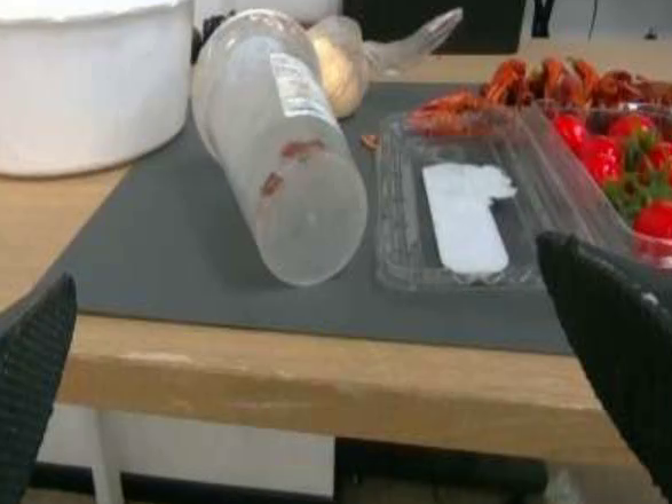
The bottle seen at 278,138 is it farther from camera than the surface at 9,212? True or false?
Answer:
false
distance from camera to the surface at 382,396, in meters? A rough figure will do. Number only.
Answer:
0.23
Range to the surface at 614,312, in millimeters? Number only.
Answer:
101
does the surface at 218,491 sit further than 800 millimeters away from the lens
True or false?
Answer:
true
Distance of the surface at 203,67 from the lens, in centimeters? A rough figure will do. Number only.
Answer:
35
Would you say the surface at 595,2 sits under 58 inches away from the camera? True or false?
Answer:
false
